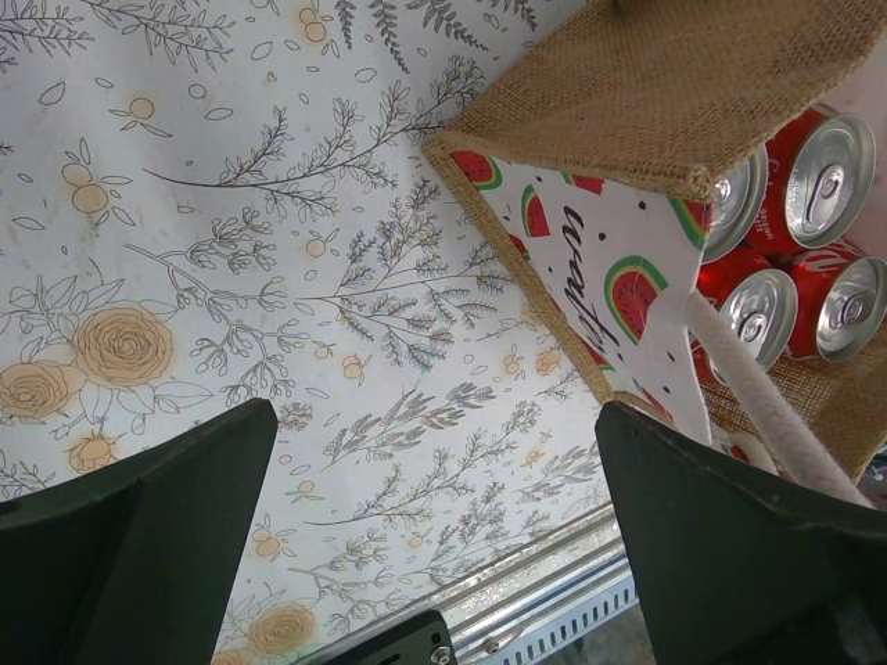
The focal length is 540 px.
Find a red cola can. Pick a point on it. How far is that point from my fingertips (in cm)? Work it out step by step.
Where the fingertips would meet: at (432, 406), depth ~ 14.9 cm
Red cola can: at (821, 155), depth ~ 21.3 cm
Forward = object depth - fingertip depth = 21.3 - 14.9 = 6.4 cm
Right of the fingertips ~ 15.4 cm
Down from the fingertips ~ -9.2 cm
Distance = sqrt(forward**2 + right**2 + down**2) = sqrt(6.4**2 + 15.4**2 + (-9.2)**2) = 19.0 cm
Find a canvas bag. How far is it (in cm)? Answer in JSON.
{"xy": [647, 97], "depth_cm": 19.9}
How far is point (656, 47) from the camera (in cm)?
23.3
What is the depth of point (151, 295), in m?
0.238
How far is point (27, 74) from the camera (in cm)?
19.6
